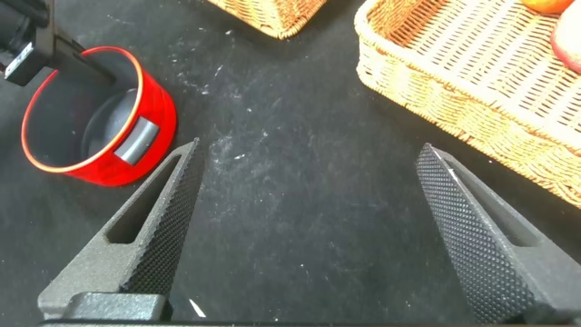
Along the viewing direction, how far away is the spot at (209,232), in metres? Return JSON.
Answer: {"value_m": 0.293}
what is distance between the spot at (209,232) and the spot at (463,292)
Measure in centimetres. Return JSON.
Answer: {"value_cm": 22.6}
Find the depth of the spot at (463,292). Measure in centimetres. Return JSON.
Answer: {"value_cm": 22.3}
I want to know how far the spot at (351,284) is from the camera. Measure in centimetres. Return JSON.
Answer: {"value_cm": 24.5}
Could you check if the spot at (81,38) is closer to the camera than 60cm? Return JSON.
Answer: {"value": true}
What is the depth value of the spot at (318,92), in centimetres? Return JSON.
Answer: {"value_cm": 31.7}
